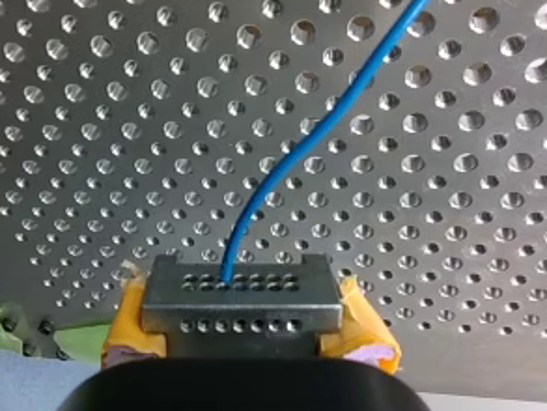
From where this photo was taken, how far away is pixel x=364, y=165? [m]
~0.248 meters.
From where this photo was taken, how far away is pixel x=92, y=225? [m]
~0.300 meters.
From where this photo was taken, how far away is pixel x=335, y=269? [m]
~0.294 meters.
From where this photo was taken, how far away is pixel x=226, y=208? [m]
~0.275 meters.
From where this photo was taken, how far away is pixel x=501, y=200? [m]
~0.247 meters.
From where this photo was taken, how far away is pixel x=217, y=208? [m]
~0.276 meters.
